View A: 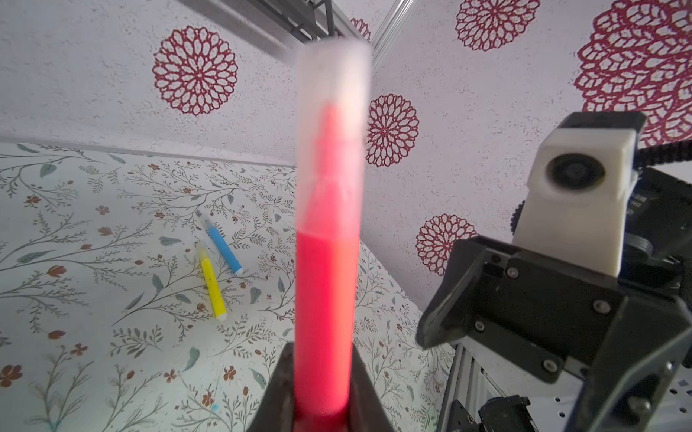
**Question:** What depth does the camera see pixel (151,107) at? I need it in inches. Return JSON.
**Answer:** {"value_in": 18.2}

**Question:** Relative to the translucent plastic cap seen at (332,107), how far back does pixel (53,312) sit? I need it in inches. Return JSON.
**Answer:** {"value_in": 7.3}

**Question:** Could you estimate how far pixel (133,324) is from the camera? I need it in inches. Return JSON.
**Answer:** {"value_in": 10.9}

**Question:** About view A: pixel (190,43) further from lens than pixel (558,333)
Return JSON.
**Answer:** {"value": true}

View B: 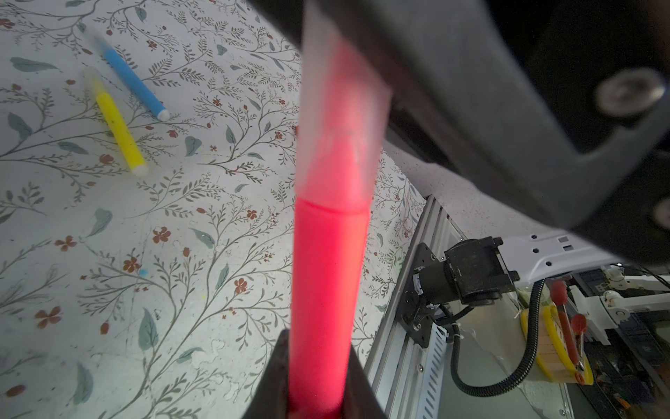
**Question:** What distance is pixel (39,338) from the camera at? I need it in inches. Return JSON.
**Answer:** {"value_in": 6.7}

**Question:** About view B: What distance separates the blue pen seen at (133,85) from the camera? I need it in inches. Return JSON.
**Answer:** {"value_in": 11.4}

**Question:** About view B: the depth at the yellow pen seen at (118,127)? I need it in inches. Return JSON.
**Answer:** {"value_in": 10.0}

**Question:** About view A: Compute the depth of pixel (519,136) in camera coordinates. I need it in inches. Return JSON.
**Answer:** {"value_in": 25.0}

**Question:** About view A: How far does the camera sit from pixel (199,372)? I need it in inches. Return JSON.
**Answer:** {"value_in": 11.4}

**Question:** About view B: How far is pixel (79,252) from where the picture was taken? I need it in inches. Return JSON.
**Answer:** {"value_in": 7.9}

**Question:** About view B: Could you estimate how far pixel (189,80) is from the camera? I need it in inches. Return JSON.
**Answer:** {"value_in": 14.0}

